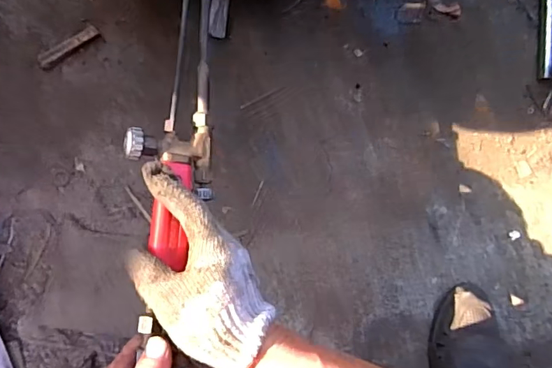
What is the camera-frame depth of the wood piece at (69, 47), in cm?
62.5
